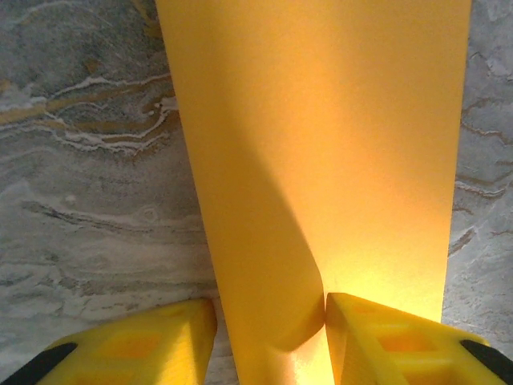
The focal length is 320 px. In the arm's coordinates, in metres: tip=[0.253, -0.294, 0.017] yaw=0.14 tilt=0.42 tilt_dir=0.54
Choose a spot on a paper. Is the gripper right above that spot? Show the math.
Paper: at (264, 241)
Spot straight below the gripper: (264, 311)
Offset right in the image ≈ -0.002 m
Offset up in the image ≈ 0.024 m
Image right, in the arm's axes = (cos(yaw), sin(yaw)) = (cos(0.14), sin(0.14)) = (0.990, 0.140)
Image up, in the arm's axes = (-sin(yaw), cos(yaw)) = (-0.140, 0.990)
Move = offset right · image right + offset up · image up = -0.002 · (0.990, 0.140) + 0.024 · (-0.140, 0.990) = (-0.005, 0.023) m
Target = tip + move = (0.253, -0.294) + (-0.005, 0.023) = (0.248, -0.271) m
Length of the move = √((-0.005)² + 0.023²) = 0.024 m
Lined up (within 0.02 m)? 0.024 ≥ 0.02, so no
